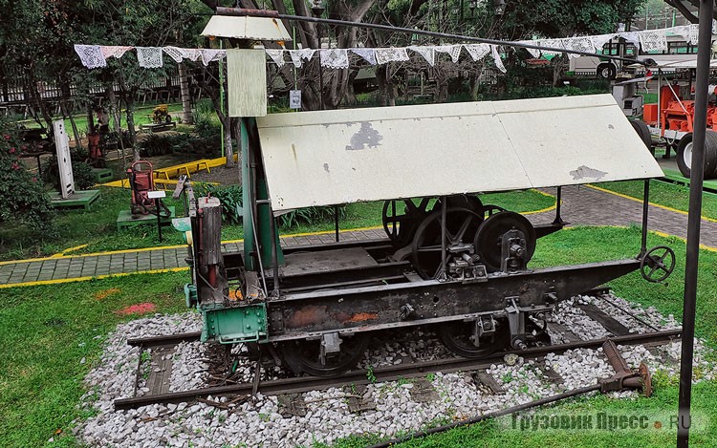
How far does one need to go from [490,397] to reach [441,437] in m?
1.02

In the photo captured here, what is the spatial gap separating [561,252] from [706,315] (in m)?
3.12

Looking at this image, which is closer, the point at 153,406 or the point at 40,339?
the point at 153,406

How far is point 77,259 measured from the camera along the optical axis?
478 inches

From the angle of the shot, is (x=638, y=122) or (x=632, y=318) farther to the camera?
(x=638, y=122)

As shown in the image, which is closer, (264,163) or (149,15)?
(264,163)

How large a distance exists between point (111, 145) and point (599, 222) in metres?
17.5

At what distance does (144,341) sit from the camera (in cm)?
837

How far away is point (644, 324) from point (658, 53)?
23173 millimetres

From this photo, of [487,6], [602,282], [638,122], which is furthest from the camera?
[487,6]

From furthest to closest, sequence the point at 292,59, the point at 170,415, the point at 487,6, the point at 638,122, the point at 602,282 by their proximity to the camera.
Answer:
the point at 487,6 > the point at 638,122 > the point at 292,59 > the point at 602,282 > the point at 170,415

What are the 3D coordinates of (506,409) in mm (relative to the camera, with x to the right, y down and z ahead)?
(1494, 1876, 6629)

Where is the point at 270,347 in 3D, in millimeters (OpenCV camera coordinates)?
(-1028, 1434, 7621)

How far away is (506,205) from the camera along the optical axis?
1552 cm

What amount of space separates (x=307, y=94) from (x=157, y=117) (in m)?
13.8

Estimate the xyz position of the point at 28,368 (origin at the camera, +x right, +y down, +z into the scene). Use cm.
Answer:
(-398, 174, 790)

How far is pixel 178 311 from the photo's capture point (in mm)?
9539

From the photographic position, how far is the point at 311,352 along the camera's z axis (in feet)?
25.0

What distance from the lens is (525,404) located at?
670 centimetres

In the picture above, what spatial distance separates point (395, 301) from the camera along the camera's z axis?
24.3ft

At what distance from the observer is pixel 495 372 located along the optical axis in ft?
24.7

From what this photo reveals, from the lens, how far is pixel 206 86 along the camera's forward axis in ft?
63.9

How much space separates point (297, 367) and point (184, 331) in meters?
2.09
